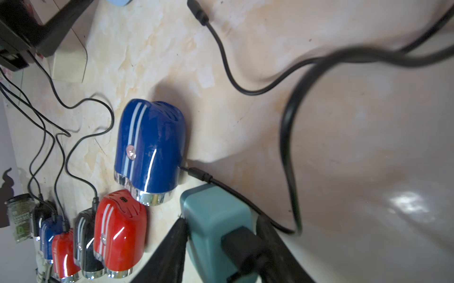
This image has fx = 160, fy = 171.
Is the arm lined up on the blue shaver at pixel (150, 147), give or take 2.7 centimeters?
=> No
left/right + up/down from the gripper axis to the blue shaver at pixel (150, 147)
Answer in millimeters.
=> Go 48 millimeters to the left and 34 millimeters up.
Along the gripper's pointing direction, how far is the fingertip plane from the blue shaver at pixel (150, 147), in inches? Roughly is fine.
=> 1 inch along the approach axis.
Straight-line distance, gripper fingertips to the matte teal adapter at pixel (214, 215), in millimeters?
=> That's about 21 millimeters.
